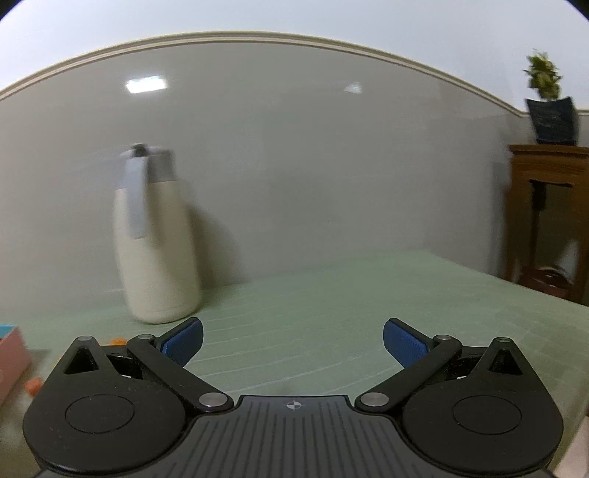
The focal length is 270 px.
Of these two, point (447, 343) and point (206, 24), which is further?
point (206, 24)

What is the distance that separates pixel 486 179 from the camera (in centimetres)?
75.3

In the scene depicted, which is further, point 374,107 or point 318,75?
point 374,107

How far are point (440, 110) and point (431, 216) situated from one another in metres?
0.32

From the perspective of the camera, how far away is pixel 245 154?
20.34 inches

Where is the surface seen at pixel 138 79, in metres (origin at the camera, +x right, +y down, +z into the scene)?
(-0.313, -0.355, 0.416)

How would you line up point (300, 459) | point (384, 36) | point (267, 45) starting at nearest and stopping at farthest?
point (300, 459)
point (267, 45)
point (384, 36)

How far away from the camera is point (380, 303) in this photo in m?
0.41

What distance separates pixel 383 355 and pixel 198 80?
57.5cm

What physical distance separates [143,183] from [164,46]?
1.233 ft

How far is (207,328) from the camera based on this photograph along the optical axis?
0.36 metres

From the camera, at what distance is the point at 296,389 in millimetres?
238

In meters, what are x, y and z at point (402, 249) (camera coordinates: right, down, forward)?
(0.286, -0.008, 0.676)

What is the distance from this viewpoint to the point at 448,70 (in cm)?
64.6

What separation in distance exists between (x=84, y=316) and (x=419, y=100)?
938 millimetres

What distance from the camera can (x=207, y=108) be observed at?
1.561 feet

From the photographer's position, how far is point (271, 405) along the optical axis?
56mm

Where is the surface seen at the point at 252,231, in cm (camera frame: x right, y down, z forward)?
(-7.8, -4.2, 54.9)

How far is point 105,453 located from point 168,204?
374mm

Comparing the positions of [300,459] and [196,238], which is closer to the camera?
[300,459]

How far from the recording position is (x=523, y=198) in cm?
65.3

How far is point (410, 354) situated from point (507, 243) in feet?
3.12

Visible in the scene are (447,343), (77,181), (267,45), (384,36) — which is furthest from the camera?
(384,36)
